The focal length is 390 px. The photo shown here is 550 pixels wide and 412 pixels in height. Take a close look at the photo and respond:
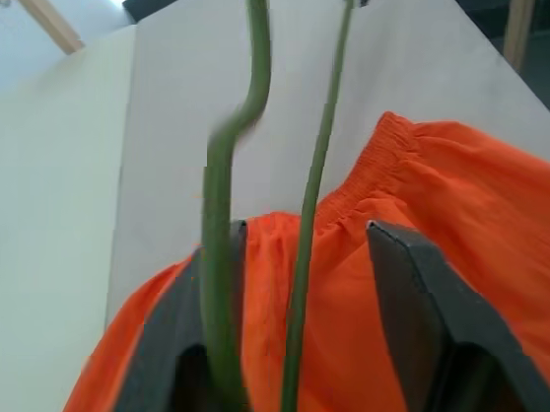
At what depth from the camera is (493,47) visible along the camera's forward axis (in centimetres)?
33.3

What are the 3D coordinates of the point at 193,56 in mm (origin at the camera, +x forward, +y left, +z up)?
(493, 103, 189)

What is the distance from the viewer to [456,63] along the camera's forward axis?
336 mm

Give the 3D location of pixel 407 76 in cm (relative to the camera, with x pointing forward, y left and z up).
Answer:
(34.5, -11.7, 11.4)

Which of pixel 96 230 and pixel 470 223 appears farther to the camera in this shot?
pixel 96 230

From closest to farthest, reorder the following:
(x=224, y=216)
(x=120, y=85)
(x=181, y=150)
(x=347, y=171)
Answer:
(x=224, y=216), (x=347, y=171), (x=181, y=150), (x=120, y=85)

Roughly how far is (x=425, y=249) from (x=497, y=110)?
26.9cm

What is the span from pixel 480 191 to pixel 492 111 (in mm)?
95

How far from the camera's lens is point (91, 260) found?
0.360 metres

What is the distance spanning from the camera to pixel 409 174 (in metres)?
0.257

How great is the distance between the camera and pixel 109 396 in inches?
8.69

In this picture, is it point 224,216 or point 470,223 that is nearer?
point 224,216

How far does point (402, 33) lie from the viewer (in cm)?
37.9

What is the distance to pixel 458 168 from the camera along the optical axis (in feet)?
0.818

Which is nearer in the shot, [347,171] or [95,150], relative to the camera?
[347,171]

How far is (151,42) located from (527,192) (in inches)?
20.34

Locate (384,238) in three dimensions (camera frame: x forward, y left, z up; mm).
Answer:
(94, -26, -8)

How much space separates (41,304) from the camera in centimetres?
35.3

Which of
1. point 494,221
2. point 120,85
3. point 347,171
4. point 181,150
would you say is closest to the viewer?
point 494,221

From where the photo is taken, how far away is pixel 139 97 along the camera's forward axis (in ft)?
1.595

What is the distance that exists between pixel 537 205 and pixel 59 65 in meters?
0.693

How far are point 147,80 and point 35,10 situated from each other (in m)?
0.260

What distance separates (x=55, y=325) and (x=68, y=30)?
53.2 centimetres
